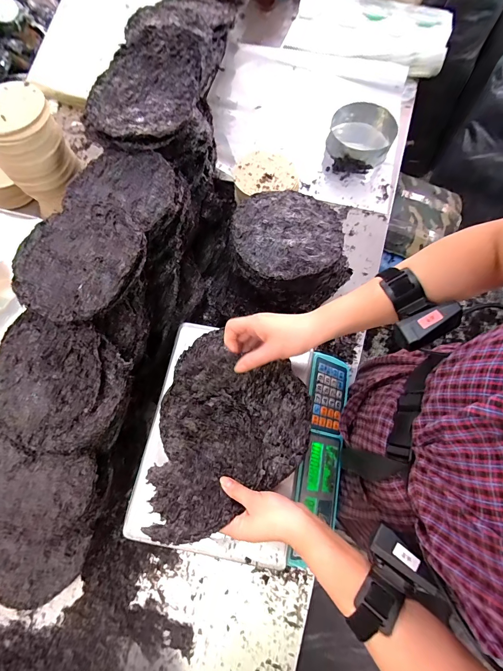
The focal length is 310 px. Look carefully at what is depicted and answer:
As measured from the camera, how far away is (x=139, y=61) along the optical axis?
1.925ft

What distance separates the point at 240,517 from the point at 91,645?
0.42 metres

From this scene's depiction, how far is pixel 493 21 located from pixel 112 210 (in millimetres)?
1681

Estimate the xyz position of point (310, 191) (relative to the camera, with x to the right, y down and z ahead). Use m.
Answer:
(0.160, -0.392, 0.843)

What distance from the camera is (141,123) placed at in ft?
1.81

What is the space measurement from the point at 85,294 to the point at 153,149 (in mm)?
298

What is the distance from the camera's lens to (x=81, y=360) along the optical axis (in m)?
0.46

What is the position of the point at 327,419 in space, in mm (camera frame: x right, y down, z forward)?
(131, 145, 531)

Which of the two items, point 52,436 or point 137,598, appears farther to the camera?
point 137,598

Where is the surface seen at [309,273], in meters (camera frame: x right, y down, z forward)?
(0.100, -0.107, 0.535)

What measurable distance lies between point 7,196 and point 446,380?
104.0 centimetres

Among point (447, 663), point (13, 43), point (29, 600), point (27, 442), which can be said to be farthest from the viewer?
point (13, 43)

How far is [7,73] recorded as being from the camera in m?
1.24

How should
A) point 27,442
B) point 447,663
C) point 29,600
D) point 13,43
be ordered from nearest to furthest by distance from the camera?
point 447,663 → point 27,442 → point 29,600 → point 13,43

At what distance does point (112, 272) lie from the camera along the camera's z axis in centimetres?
45.9

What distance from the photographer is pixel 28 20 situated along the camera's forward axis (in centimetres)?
135.6

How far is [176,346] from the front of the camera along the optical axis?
520mm

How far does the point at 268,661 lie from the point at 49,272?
72.8cm

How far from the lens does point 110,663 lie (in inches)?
20.38

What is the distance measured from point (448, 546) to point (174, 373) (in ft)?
1.28

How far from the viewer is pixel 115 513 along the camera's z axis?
0.58m

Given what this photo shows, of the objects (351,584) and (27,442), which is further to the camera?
(27,442)

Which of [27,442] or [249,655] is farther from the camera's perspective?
[249,655]
